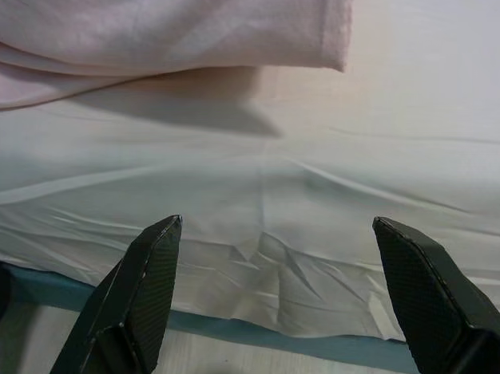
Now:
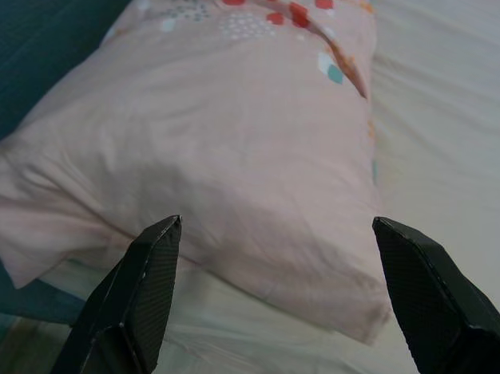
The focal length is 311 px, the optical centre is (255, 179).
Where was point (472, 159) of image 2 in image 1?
out of view
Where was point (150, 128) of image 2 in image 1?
out of view
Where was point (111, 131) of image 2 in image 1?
out of view
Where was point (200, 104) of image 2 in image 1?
out of view
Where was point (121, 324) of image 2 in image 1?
on the gripper
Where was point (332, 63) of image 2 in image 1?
out of view
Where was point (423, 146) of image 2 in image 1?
out of view
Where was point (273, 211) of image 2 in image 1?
out of view
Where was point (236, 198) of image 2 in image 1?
out of view
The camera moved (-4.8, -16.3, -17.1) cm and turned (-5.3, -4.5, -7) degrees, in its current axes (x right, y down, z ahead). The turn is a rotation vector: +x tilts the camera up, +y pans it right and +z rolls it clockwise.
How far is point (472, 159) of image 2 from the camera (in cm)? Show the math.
In image 1: out of view, so can't triangulate
Depth by eye ≈ 37.6 cm
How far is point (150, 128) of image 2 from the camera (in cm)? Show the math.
In image 1: out of view, so can't triangulate
Depth by eye ≈ 23.7 cm
